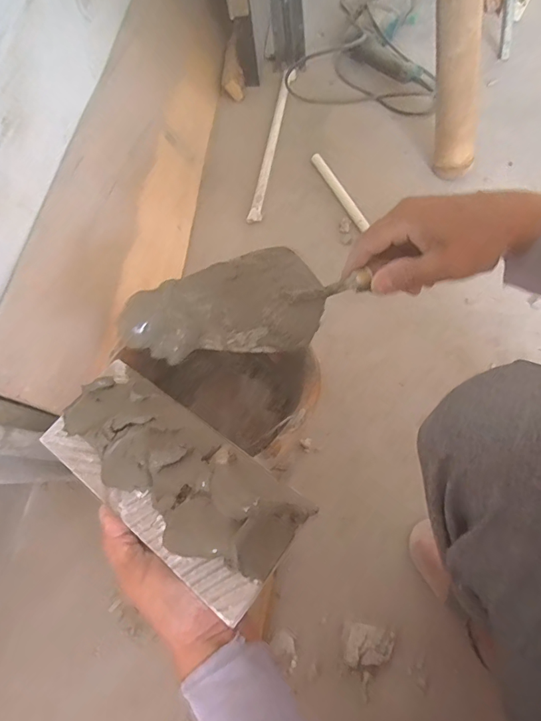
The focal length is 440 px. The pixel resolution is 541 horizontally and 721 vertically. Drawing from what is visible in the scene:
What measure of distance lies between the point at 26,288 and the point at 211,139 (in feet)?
1.833

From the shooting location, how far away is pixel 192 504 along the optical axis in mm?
285

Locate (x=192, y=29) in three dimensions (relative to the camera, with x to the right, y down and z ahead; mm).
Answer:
(-165, -701, 921)

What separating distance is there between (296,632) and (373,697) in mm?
107

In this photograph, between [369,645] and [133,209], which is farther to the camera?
[133,209]

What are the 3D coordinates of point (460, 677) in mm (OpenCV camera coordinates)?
(218, 363, 497)

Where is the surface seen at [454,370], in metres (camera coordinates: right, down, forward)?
(0.305, 0.016, 0.720)

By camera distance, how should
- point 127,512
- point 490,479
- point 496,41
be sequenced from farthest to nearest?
point 496,41 > point 127,512 > point 490,479

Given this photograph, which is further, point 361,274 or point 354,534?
point 354,534

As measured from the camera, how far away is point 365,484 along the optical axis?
0.604m

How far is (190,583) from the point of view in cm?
29.1

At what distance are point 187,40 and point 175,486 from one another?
3.198 feet

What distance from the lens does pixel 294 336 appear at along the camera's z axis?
1.277ft

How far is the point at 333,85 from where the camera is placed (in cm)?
101.3

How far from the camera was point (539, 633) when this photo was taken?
0.239 meters

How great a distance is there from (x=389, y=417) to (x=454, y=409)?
380 millimetres

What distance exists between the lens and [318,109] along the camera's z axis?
94.5 cm

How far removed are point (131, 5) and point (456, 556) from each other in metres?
0.999

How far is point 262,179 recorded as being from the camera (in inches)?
33.39

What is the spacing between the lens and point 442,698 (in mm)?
490

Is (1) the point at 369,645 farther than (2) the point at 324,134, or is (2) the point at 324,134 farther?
(2) the point at 324,134

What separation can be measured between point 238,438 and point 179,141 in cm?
62.4

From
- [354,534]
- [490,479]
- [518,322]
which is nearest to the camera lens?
[490,479]
